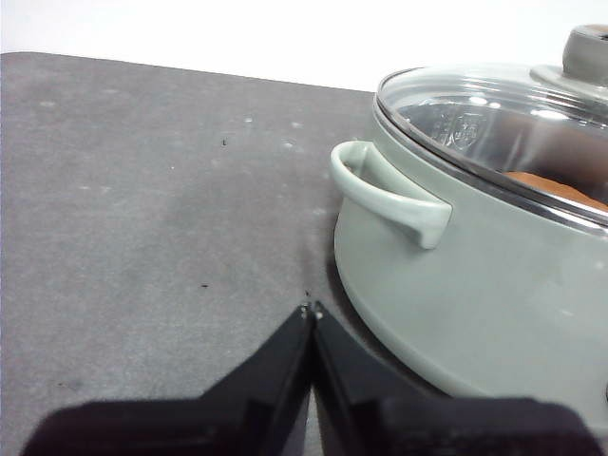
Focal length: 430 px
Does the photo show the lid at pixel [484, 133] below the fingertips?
No
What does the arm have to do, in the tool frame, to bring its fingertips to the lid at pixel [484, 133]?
13.5 centimetres right, 2.3 centimetres up and 22.7 centimetres forward
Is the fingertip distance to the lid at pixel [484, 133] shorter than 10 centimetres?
No
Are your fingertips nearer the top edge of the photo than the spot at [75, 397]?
Yes
